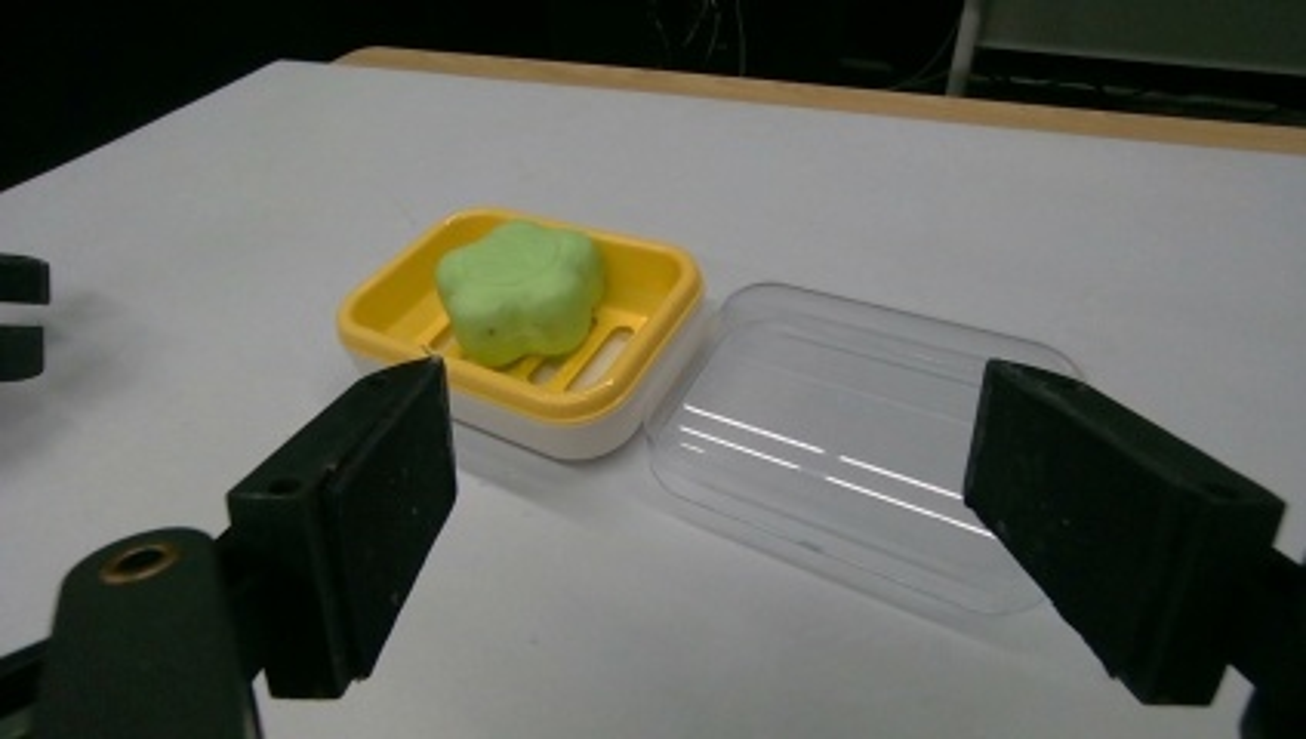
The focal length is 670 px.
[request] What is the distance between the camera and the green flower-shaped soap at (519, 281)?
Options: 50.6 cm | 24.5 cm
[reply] 24.5 cm
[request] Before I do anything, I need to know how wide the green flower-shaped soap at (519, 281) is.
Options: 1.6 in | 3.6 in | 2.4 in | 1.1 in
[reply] 2.4 in
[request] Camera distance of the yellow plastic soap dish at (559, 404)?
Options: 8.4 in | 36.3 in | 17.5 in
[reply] 8.4 in
